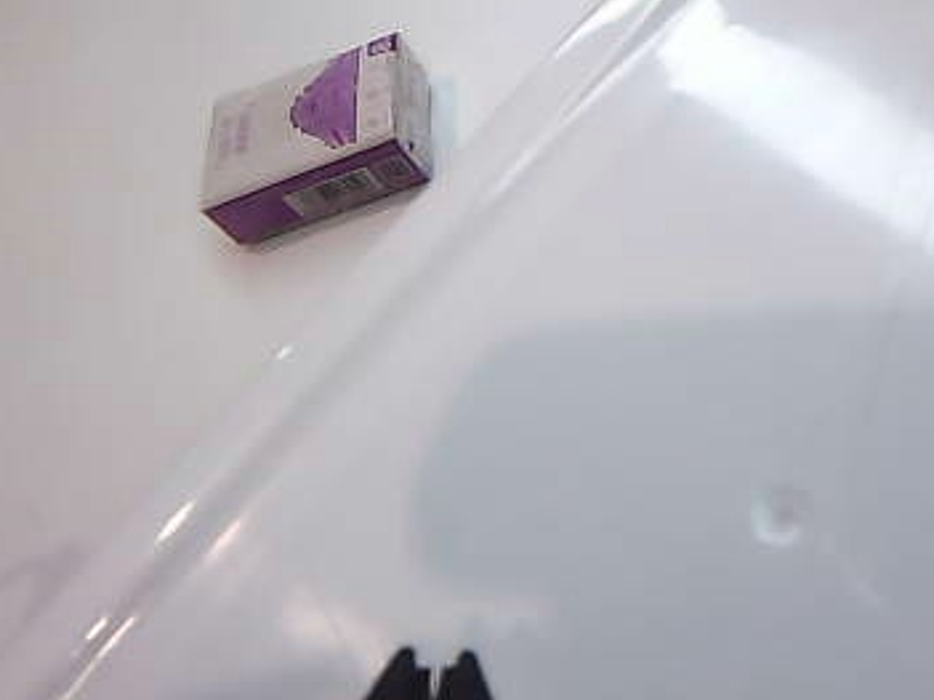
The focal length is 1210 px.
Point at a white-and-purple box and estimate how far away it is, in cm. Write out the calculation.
Position in the image: (328, 139)
Opposite edges: (204, 181), (429, 99)
Span in the image = sqrt((429 - 204)^2 + (181 - 99)^2) = 239 px
Actual span: about 8.0 cm
Depth = focal length * actual span / span in the image = 1210 * 8.0 / 239 = 40.5 cm
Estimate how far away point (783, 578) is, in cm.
27.5
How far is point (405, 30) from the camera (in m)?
0.460
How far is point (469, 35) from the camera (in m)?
0.443
